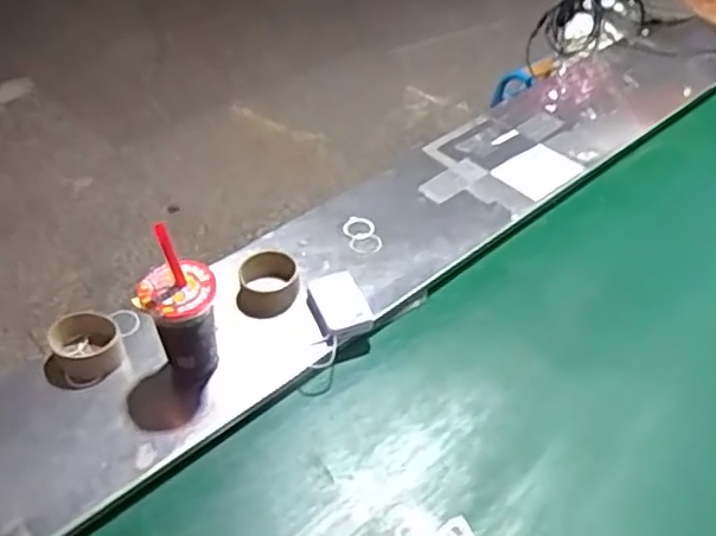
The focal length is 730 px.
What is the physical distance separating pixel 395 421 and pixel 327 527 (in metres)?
0.157

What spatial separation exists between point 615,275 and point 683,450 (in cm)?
31.0

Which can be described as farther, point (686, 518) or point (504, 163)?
point (504, 163)

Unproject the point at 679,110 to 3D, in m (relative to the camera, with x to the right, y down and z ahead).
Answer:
(0.623, -0.304, 1.411)

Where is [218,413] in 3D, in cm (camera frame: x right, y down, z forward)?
(-17.1, 17.8, 89.2)

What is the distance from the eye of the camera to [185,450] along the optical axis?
0.842m

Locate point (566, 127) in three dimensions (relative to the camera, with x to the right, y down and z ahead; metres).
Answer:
(0.389, -0.263, 1.362)

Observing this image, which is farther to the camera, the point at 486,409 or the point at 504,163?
the point at 504,163

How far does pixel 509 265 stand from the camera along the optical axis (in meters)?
1.105

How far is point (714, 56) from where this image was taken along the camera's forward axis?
1.549 metres

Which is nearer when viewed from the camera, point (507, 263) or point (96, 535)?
point (96, 535)

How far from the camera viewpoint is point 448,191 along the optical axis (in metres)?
1.192

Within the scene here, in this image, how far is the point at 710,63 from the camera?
5.017 feet

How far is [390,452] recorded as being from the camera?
0.870 m

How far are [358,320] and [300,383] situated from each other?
0.382 feet

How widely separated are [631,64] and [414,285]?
813 mm

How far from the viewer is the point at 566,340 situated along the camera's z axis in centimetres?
101.0

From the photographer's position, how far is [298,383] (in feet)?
3.044

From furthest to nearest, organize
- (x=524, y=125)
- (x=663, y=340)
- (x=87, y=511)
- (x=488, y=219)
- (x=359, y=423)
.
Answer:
(x=524, y=125), (x=488, y=219), (x=663, y=340), (x=359, y=423), (x=87, y=511)

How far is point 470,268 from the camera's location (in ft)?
3.574

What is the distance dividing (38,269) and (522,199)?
1.400 meters

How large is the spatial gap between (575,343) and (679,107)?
66.9cm

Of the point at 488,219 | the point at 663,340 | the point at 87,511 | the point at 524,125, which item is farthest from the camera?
the point at 524,125
